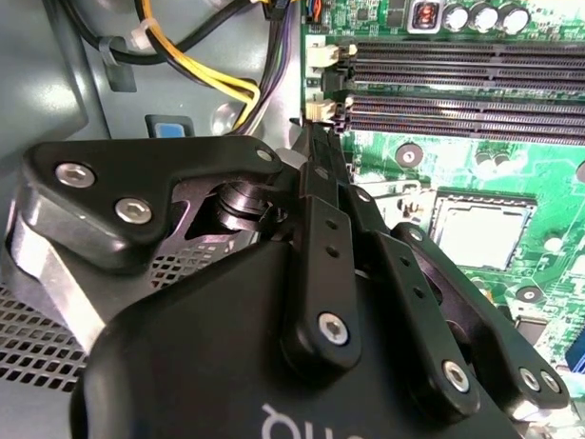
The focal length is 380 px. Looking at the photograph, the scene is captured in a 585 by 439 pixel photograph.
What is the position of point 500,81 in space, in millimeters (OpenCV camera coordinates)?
(77, -51, 140)

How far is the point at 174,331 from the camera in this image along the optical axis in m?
0.06

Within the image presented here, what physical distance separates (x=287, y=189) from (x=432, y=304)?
0.06 meters

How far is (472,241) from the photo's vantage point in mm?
182

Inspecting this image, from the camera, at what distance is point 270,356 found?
66 millimetres

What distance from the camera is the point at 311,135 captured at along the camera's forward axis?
5.97 inches

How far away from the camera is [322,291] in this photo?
0.08 metres

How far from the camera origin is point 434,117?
0.15 metres

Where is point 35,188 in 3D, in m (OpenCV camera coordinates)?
(-0.047, -0.006, 0.068)

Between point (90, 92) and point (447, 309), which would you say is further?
point (90, 92)

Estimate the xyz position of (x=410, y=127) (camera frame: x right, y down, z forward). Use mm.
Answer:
(49, -38, 158)

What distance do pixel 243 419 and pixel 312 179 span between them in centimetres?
8.0

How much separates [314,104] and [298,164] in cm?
2.8

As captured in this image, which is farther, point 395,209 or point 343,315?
point 395,209

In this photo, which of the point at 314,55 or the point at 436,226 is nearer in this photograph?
the point at 314,55

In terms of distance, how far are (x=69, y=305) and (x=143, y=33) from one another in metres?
0.09

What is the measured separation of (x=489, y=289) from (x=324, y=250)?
0.515 feet

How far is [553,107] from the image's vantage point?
0.14 m

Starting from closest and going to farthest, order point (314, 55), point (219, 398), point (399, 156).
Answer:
point (219, 398), point (314, 55), point (399, 156)

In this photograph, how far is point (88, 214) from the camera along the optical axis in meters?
0.07

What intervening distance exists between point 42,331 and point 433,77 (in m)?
0.16

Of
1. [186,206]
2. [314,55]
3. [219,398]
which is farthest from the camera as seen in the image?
[314,55]

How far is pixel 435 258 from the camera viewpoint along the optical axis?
0.405 feet
